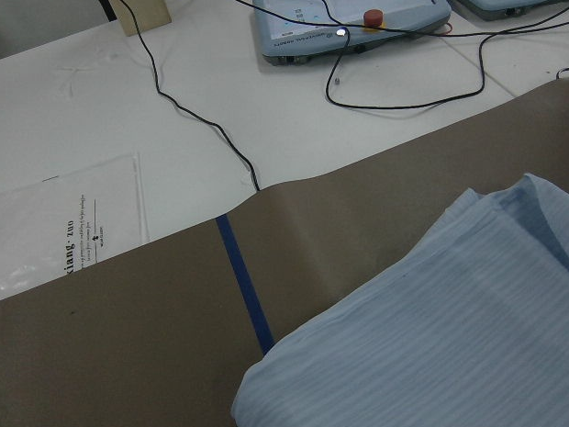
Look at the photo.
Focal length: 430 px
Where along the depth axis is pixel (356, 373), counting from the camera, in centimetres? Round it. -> 26 centimetres
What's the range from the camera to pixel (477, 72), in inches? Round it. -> 24 inches
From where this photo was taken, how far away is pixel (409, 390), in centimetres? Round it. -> 25 centimetres
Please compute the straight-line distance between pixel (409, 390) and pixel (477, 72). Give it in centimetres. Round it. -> 51 centimetres
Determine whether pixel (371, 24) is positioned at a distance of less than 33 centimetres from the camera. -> no
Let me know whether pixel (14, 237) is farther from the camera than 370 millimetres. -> yes
